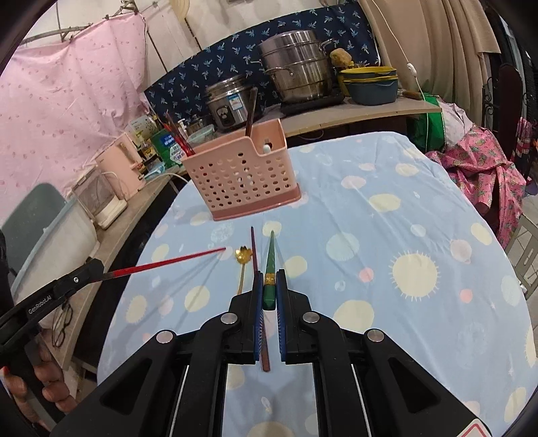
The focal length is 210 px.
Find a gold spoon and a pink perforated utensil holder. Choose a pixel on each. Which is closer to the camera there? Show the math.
Gold spoon: pixel (243, 254), depth ≈ 31.4 cm
Pink perforated utensil holder: pixel (238, 181), depth ≈ 35.7 cm
Depths: 31.4 < 35.7
Answer: gold spoon
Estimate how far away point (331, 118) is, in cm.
62.6
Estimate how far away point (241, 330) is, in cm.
7.1
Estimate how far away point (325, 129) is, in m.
0.675
